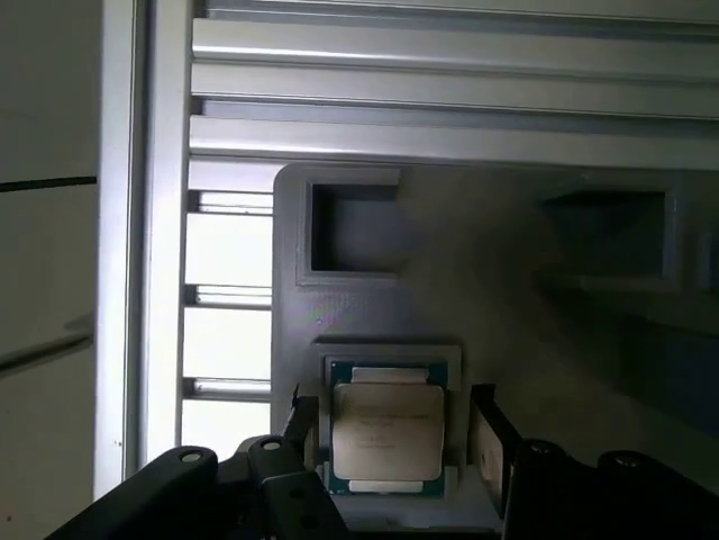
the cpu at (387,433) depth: 168 mm
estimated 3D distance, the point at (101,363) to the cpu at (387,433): 123 mm
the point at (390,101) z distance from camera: 184 mm
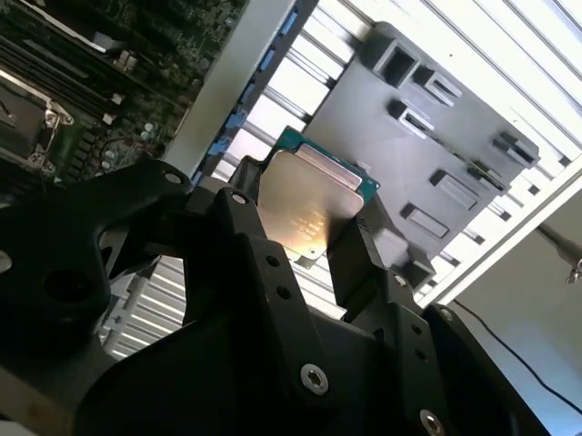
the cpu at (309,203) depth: 138 mm
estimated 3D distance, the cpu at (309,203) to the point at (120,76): 257 mm
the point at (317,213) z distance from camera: 139 mm
